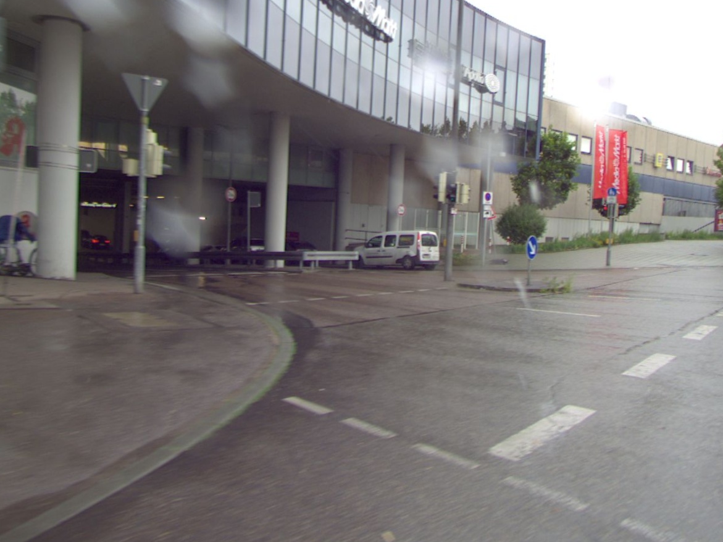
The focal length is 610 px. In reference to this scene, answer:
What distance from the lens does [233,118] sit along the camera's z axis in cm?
2616

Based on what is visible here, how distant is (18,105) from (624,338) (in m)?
14.3

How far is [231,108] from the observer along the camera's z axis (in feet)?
77.1

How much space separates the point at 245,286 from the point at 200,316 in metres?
6.10

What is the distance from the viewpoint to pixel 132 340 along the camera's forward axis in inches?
274

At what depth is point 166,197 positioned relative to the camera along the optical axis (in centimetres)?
4977

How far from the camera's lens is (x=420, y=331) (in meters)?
8.55

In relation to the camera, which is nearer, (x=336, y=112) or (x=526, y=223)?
(x=336, y=112)

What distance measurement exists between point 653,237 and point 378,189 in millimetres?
19038

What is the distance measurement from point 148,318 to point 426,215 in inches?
1220

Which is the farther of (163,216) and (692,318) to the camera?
(163,216)

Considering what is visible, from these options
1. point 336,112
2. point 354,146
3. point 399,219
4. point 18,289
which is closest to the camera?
point 18,289

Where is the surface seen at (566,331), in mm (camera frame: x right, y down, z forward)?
(2921, 831, 8903)

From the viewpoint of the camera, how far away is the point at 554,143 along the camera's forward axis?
39.7 m

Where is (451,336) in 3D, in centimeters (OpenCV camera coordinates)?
(119, 84, 824)

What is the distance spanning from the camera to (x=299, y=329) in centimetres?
832

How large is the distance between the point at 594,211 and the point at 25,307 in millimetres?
51311

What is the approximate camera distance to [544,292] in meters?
14.7

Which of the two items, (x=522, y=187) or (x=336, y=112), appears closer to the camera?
(x=336, y=112)

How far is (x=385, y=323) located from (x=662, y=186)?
62933mm

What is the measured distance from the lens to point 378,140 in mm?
31930

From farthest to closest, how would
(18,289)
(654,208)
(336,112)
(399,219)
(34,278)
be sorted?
(654,208) > (399,219) > (336,112) > (34,278) > (18,289)

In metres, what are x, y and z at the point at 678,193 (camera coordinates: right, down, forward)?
(33.86, -7.99, 66.20)
